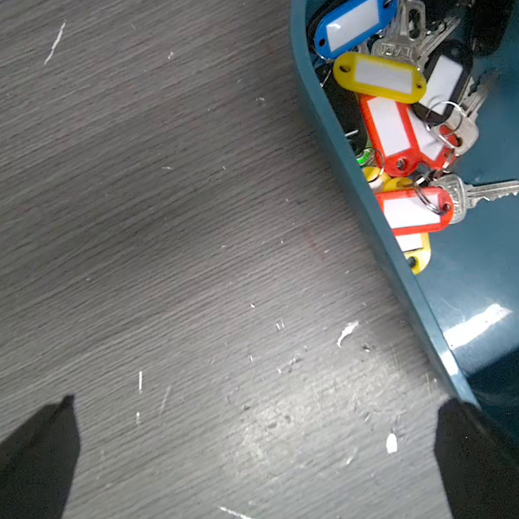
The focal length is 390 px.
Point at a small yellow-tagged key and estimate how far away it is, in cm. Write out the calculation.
Location: (377, 76)
Edges: (333, 66), (425, 87)
Apparent size = √((425 − 333)² + (87 − 66)²) = 94 px
Real size ≈ 4.8 cm
Depth = focal length × real size ÷ apparent size = 390 × 4.8 ÷ 94 = 19.9 cm
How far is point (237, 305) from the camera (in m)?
0.209
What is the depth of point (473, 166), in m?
0.214
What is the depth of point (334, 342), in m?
0.211
